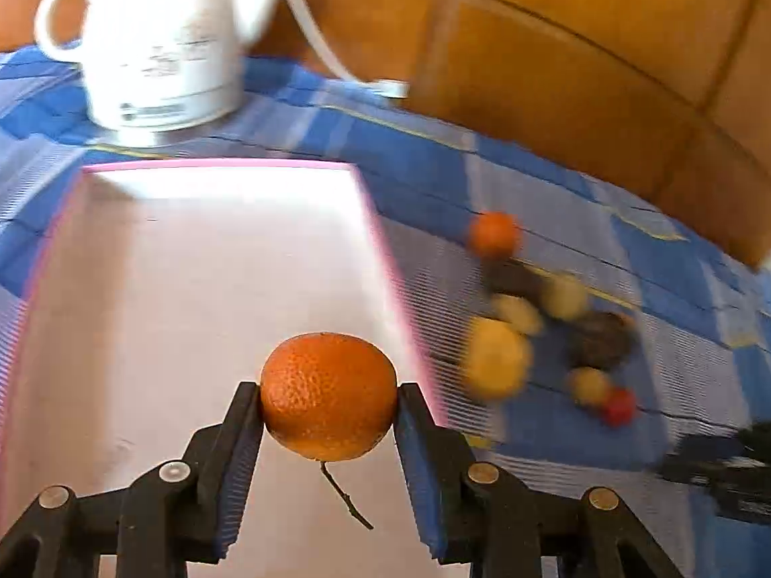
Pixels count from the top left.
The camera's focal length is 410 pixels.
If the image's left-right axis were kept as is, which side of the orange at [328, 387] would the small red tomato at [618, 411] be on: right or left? right
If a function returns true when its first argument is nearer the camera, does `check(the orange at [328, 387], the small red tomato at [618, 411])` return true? yes
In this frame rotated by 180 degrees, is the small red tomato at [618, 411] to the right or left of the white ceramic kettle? left
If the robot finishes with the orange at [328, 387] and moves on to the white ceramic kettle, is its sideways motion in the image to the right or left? left
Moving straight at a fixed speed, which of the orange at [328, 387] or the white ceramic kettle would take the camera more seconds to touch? the white ceramic kettle
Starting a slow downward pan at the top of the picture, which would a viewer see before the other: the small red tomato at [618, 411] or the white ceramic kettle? the white ceramic kettle
